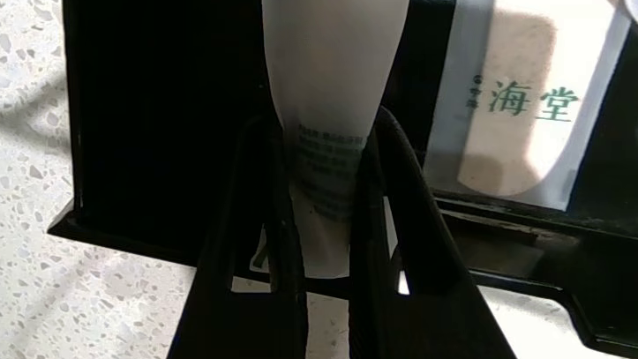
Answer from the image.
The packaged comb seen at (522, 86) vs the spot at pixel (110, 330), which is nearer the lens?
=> the packaged comb seen at (522, 86)
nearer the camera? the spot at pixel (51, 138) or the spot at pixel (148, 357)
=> the spot at pixel (51, 138)
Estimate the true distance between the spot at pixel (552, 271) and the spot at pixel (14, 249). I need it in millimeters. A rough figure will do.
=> 190 mm
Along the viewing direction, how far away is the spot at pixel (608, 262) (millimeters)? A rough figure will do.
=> 155 mm
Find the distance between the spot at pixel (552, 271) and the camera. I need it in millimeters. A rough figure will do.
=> 148 mm
